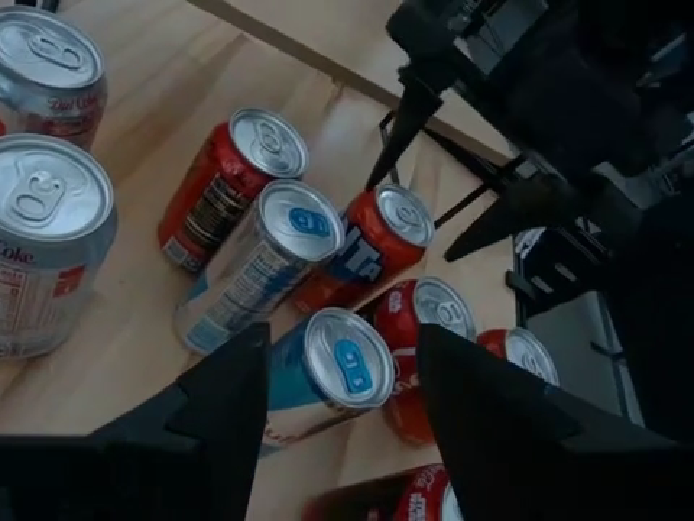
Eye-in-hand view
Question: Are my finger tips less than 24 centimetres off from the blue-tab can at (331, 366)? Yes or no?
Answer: Yes.

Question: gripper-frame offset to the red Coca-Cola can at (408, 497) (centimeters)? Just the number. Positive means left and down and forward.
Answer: (-4.2, 13.5, 8.4)

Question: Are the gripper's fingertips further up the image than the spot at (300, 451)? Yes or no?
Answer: Yes.

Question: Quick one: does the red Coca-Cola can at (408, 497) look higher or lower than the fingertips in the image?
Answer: Lower.

